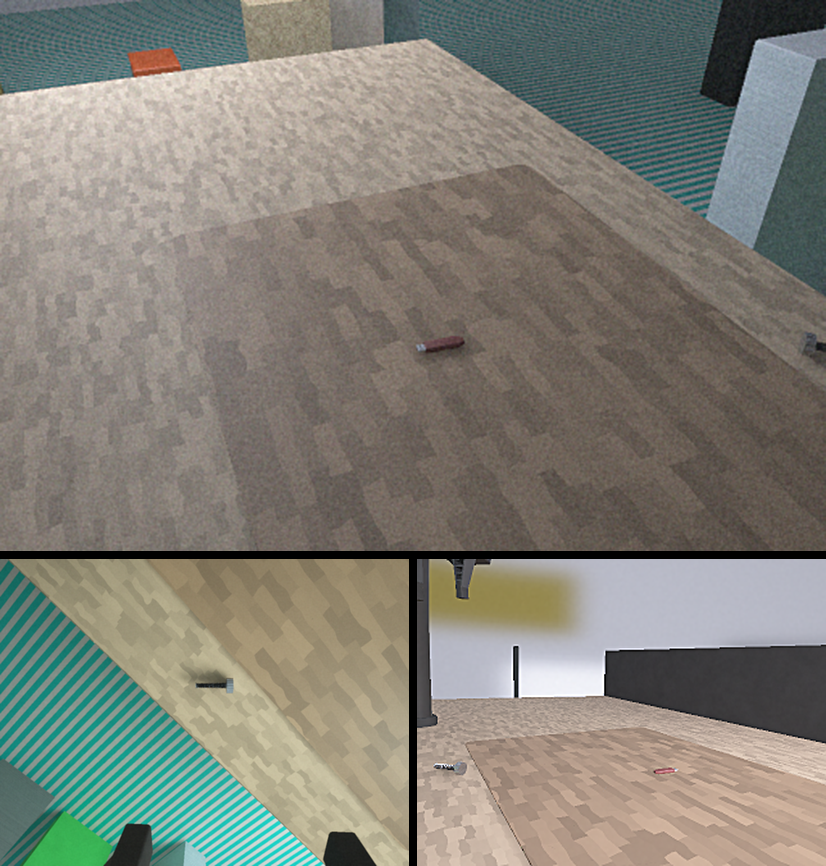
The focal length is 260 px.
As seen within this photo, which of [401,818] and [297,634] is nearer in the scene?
[297,634]

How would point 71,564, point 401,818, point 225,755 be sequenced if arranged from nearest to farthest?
1. point 71,564
2. point 225,755
3. point 401,818

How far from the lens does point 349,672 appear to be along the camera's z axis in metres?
0.320

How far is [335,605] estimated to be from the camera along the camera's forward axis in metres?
0.296

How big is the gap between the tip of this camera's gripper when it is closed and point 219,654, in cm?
25.3

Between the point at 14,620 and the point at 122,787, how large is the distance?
2.650ft

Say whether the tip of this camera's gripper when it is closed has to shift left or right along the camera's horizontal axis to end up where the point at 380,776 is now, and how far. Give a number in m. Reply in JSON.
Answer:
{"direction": "right", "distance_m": 0.242}

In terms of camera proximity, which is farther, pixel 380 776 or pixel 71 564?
pixel 380 776

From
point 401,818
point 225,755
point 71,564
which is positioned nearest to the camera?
point 71,564

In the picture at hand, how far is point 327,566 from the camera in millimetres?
283

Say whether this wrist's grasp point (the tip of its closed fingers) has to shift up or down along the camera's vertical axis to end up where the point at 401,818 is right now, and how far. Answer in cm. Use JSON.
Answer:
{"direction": "down", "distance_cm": 11.6}

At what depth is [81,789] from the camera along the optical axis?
1204 millimetres

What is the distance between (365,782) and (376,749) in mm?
54

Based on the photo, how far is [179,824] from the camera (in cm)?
127.0

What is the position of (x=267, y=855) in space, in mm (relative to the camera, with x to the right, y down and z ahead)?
(329, 743, 1335)

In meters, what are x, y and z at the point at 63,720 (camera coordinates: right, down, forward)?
(-0.603, 0.034, 1.093)

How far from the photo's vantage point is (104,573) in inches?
11.26

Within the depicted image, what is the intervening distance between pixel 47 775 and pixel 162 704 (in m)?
1.120

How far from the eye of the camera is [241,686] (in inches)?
12.89

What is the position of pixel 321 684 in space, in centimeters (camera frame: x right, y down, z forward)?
(14.9, -3.6, 32.5)

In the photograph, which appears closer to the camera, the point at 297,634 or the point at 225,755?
the point at 297,634

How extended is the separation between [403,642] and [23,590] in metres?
1.153

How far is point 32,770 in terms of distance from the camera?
1172 millimetres

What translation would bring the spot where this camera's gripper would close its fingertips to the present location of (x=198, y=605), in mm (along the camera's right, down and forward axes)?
(-19, -170, 204)

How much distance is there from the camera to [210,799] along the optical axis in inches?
48.21

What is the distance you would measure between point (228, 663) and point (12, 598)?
3.370ft

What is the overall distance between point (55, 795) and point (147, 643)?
1208 millimetres
